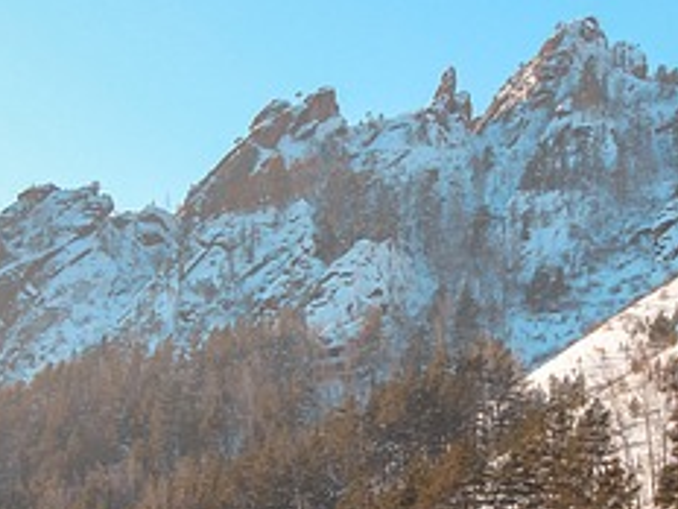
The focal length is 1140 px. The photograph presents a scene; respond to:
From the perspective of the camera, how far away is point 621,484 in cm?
5700

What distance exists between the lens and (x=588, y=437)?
62170 mm

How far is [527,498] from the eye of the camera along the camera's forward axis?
237 ft

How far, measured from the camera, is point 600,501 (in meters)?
56.0

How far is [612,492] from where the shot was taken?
56.1m

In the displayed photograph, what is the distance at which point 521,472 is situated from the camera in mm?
65440

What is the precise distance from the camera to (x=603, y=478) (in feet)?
187
